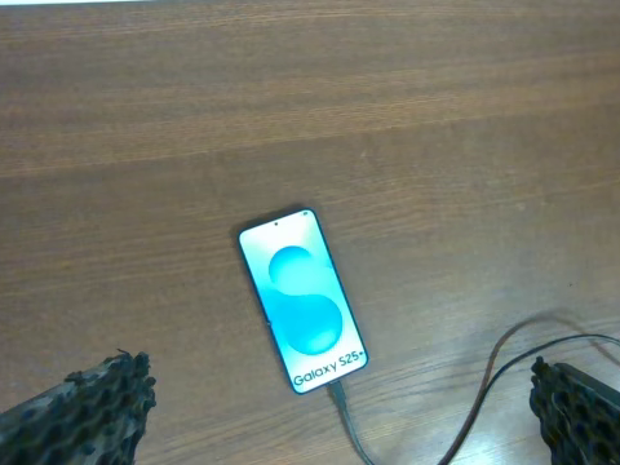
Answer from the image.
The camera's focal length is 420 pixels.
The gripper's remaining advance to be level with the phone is 9.9 in.
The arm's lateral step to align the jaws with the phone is 1.8 in to the left.
